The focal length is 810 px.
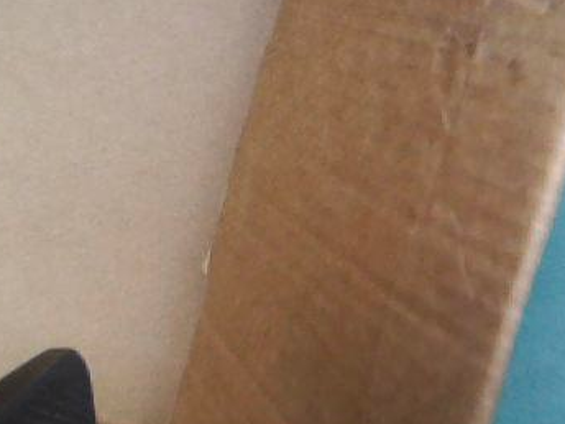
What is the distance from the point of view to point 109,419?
222 mm

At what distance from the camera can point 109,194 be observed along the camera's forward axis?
0.21 meters

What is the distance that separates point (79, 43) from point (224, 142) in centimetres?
4.3

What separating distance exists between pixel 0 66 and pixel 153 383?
89mm

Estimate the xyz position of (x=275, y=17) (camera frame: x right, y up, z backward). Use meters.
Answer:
(-0.002, 0.049, -0.206)

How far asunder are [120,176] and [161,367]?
0.05 m

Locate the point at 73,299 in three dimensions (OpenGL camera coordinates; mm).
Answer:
(-53, -23, -218)

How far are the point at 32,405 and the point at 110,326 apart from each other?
11.3 cm

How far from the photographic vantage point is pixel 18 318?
0.719ft

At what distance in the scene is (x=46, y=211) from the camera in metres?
0.21

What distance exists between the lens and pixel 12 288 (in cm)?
21.8

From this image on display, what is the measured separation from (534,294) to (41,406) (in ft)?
0.48

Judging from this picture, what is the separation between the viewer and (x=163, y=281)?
0.711 ft

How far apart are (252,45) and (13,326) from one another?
9.5 cm

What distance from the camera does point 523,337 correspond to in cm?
21.8

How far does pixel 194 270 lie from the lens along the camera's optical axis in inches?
8.53

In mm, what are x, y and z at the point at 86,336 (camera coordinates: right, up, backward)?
(-50, -32, -219)

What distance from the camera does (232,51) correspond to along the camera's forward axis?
0.21 metres
